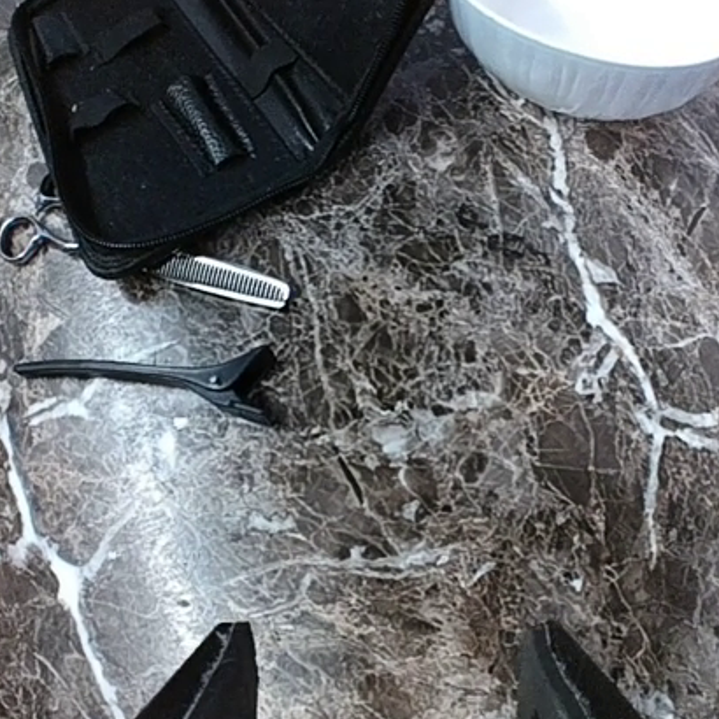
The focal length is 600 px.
Operator: A stop to keep the toothed silver blade from being shoved away by the gripper should go on which side of the toothed silver blade, left or right, in the camera's view?
Robot: left
Operator: For someone standing behind the camera and looking the same way, is the toothed silver blade to their left or right?
Robot: left
